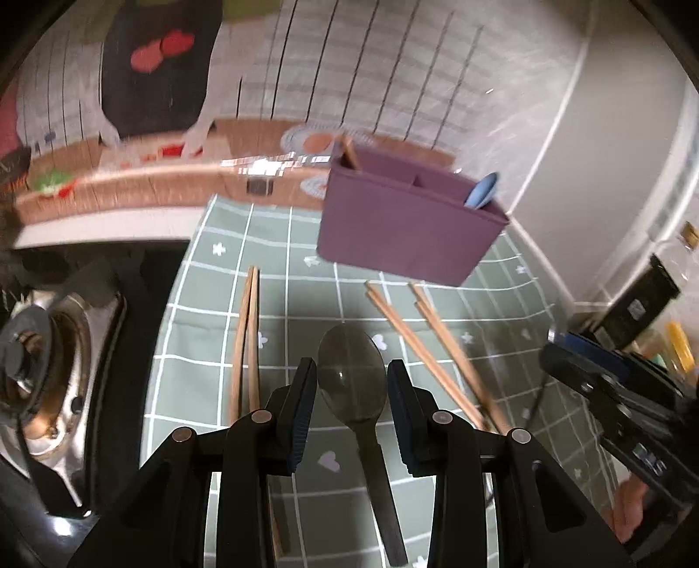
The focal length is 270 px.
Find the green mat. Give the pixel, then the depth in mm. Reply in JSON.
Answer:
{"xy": [306, 524], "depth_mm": 121}

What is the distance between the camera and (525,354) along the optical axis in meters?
0.258

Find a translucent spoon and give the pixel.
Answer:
[352,372]

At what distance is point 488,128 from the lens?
0.274 m

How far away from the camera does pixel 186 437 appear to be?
0.063m

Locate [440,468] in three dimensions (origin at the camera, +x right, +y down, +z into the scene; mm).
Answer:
(26, 50, 62)

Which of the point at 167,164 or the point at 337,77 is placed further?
the point at 167,164

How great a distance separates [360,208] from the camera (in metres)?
0.230

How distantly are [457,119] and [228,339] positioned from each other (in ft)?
1.152

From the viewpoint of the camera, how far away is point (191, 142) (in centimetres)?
23.9

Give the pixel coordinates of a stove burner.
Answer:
(39, 363)

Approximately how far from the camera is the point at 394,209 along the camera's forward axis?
0.228m

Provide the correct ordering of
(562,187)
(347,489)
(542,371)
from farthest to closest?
(562,187)
(542,371)
(347,489)

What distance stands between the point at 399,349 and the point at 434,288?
0.101m

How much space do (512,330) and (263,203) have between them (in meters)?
0.342

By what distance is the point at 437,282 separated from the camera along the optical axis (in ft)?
0.980

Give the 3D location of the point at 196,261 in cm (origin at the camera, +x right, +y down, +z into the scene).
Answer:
(-14.6, -3.3, 22.5)

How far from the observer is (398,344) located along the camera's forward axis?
0.756 ft

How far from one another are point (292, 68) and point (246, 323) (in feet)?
0.857

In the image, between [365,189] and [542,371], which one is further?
[542,371]

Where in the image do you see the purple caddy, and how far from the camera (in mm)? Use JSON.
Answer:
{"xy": [402, 232], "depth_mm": 247}
